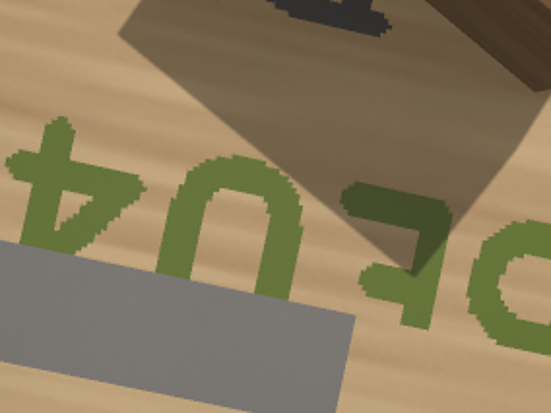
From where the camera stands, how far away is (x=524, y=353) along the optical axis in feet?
0.549

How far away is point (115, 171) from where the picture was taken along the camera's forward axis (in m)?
0.156

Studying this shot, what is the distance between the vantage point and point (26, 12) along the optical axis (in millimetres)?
153

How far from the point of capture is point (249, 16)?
0.159 m

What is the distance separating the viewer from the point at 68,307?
6.10 inches

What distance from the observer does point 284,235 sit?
16.0 cm

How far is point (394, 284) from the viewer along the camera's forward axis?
6.44 inches

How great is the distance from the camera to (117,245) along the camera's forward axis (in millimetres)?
156

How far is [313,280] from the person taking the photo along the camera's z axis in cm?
16.1
